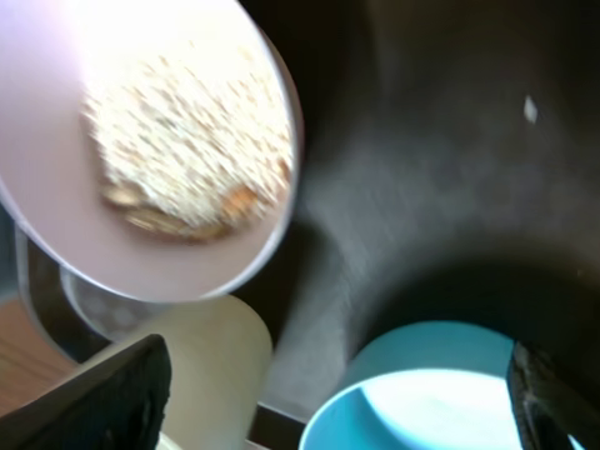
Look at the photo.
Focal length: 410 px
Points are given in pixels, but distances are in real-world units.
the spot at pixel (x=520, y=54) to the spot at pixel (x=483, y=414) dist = 15.9 cm
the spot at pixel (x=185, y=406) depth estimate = 13.9 cm
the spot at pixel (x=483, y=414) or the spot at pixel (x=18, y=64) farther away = the spot at pixel (x=483, y=414)
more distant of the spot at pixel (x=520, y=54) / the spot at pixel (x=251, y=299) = the spot at pixel (x=251, y=299)
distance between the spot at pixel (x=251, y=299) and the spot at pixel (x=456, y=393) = 10.8 cm
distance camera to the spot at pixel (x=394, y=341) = 17.2 cm
